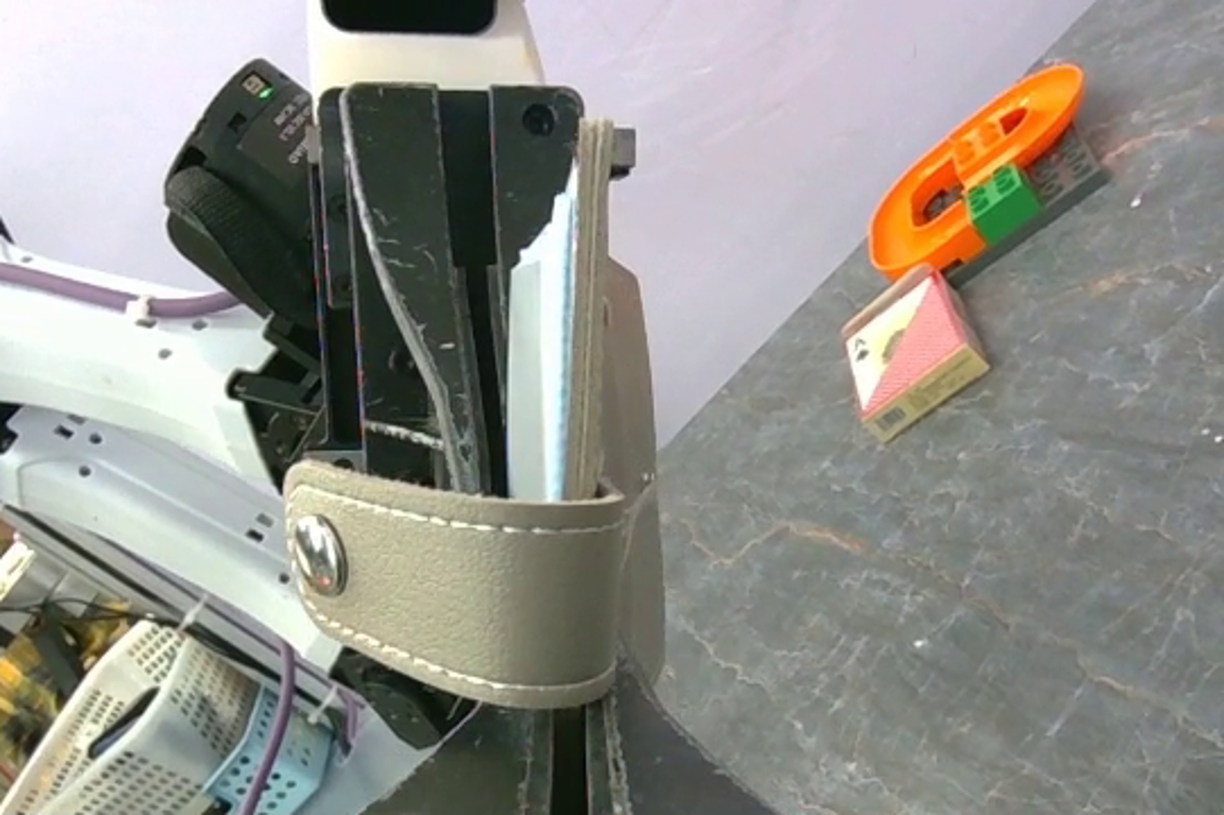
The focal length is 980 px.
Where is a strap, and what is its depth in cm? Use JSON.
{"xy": [473, 589], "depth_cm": 10.0}
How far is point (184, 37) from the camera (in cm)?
66.5
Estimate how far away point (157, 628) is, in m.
0.878
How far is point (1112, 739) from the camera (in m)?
0.310
